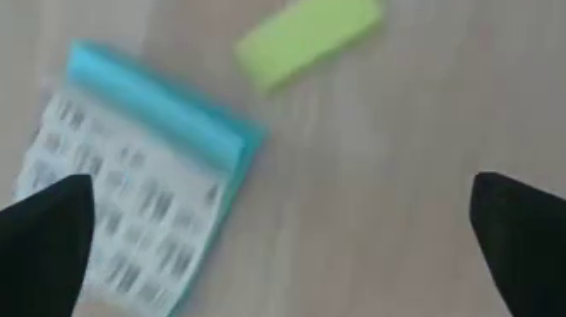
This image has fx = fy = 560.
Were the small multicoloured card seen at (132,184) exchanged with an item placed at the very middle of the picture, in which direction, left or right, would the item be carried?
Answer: Left
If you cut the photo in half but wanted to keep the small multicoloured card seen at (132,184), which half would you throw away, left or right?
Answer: Right
